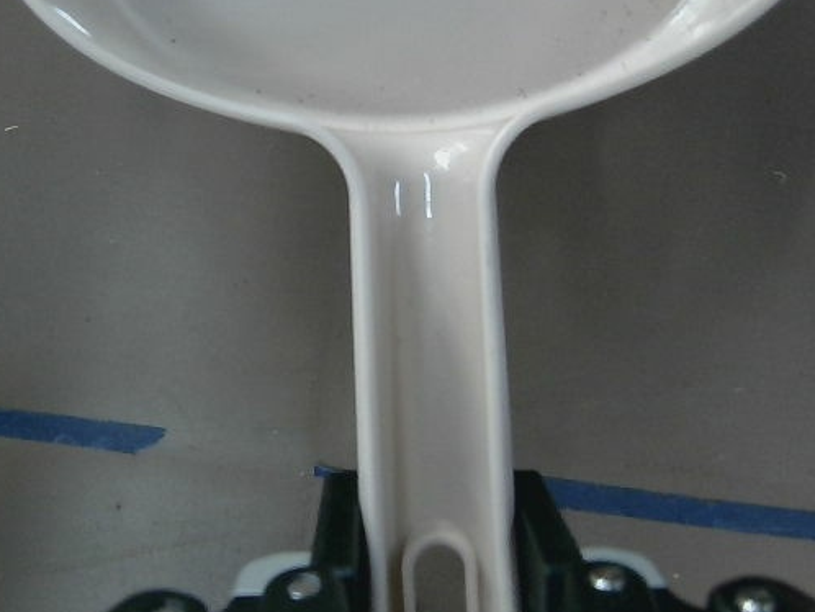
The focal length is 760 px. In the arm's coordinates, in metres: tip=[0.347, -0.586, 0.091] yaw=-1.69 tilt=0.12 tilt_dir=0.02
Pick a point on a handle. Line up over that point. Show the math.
Handle: pixel (434, 468)
Going straight down, the gripper lands at: (430, 517)
Gap right in the picture ≈ 0.000 m
Gap up in the picture ≈ 0.013 m
Picture right, in the arm's axes = (cos(yaw), sin(yaw)) = (cos(-1.69), sin(-1.69)) = (-0.119, -0.993)
Picture up, in the arm's axes = (-sin(yaw), cos(yaw)) = (0.993, -0.119)
Move = gap right × picture right + gap up × picture up = 0.000 × (-0.119, -0.993) + 0.013 × (0.993, -0.119) = (0.013, -0.002) m
Target = tip + move = (0.347, -0.586) + (0.013, -0.002) = (0.360, -0.588) m
Length of the move = √(0.013² + (-0.002)²) = 0.013 m
Lined up before moving (within 0.02 m)? 0.013 < 0.02, so yes
